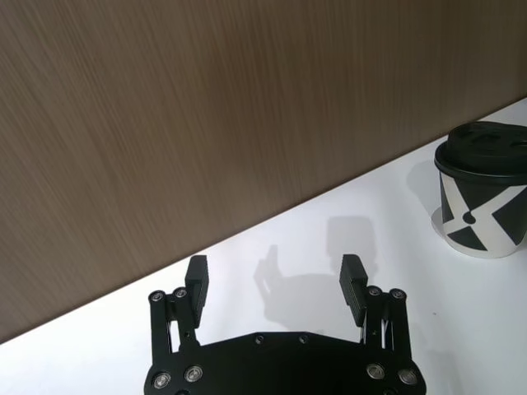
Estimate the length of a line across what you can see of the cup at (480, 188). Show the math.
Physical span ~ 12.2 cm
Edge pixels: (480, 122), (480, 257)
Span in the image = 257 - 122 = 135 px
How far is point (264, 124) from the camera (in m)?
0.380
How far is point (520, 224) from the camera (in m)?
0.270
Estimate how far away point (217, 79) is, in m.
0.335
